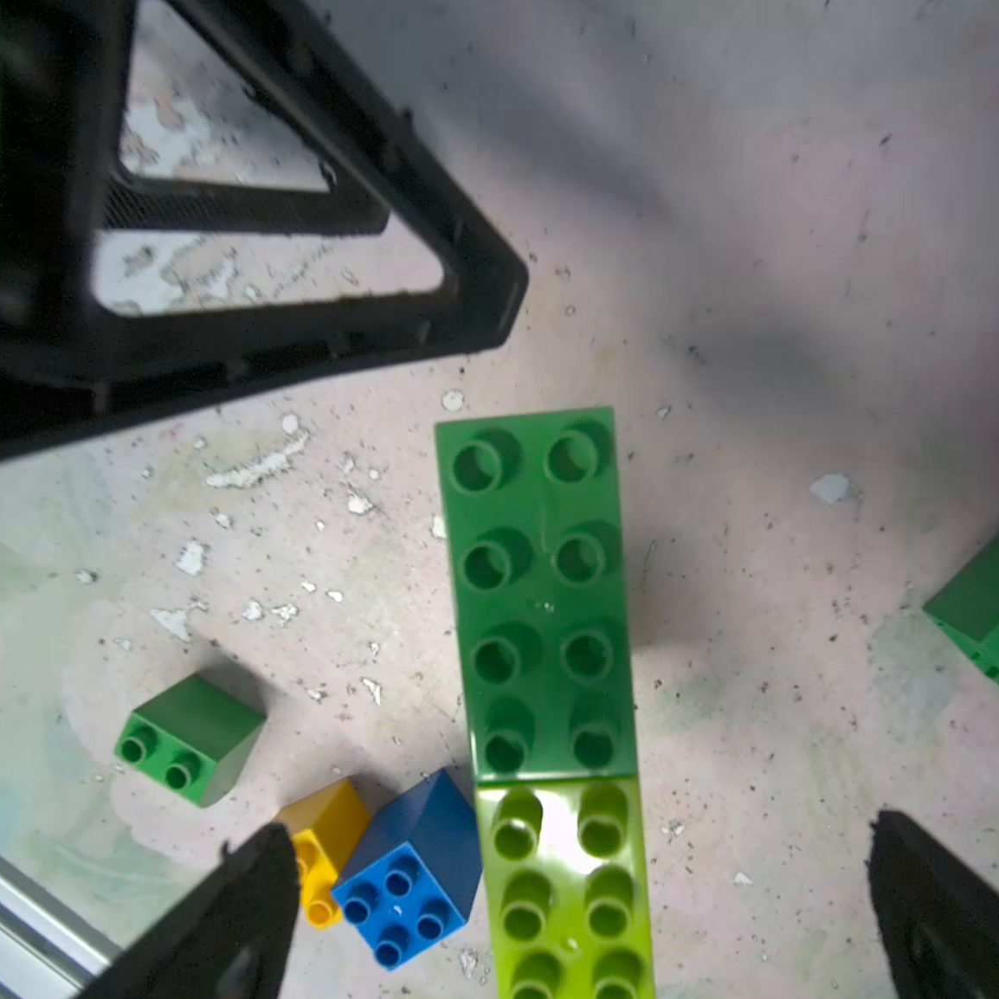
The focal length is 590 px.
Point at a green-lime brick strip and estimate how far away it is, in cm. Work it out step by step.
Position in the image: (539, 593)
Edges: (466, 721), (635, 707)
Size in pixels = √((635 − 466)² + (721 − 707)²) = 170 px
Real size ≈ 3.1 cm
Distance = focal length × real size ÷ size in pixels = 590 × 3.1 ÷ 170 = 10.8 cm
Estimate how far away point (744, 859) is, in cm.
21.4
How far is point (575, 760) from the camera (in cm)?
10.6
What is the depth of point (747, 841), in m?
0.213
